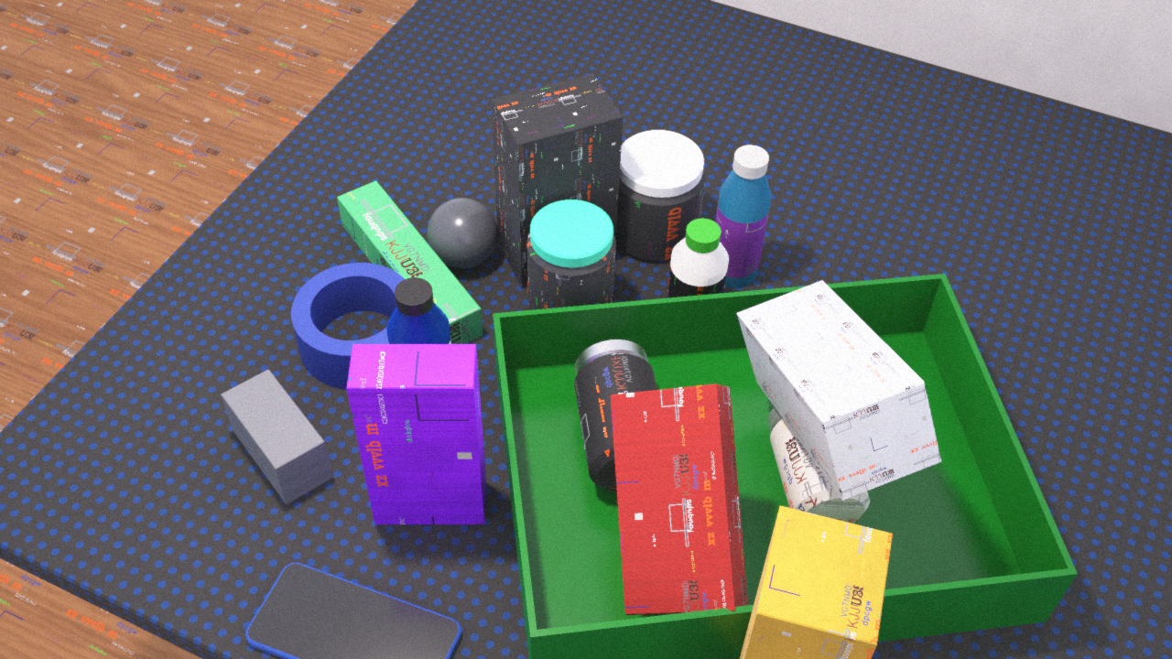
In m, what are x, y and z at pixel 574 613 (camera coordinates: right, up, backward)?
(-0.009, -0.218, -0.944)

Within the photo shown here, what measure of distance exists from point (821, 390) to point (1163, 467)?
37.2cm

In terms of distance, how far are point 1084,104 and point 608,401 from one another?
2.330 ft

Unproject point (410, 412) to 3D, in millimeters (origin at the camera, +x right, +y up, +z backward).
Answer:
(-125, -59, -879)

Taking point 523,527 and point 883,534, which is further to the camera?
point 523,527

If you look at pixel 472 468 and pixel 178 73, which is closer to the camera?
pixel 472 468

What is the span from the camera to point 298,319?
1.070 metres

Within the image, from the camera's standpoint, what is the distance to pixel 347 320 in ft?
3.721

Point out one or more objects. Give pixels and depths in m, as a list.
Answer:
- box (407, 255): 1.136 m

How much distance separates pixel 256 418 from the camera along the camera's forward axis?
0.996 metres

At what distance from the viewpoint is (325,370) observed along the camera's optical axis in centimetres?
106.9

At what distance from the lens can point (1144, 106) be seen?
1324mm

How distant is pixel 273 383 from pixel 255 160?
1342 millimetres

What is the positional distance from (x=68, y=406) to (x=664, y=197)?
556 mm

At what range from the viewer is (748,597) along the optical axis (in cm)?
95.6

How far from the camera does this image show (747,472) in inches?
40.60

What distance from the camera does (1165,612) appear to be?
0.958 meters

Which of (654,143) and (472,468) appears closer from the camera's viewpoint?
(472,468)
